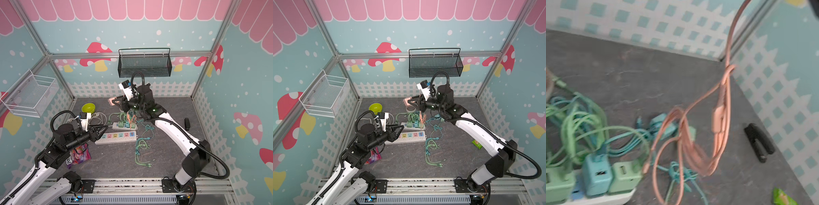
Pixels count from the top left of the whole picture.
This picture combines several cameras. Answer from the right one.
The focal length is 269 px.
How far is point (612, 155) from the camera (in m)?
0.45
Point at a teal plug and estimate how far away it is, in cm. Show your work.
Location: (598, 175)
Opposite edges: (591, 154), (602, 193)
Apparent size = √((602 − 591)² + (193 − 154)²) = 41 px
Actual size ≈ 5.0 cm
Distance from the camera = focal length × actual size ÷ apparent size = 269 × 5.0 ÷ 41 = 32.8 cm
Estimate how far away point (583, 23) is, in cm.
60.7
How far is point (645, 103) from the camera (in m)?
0.58
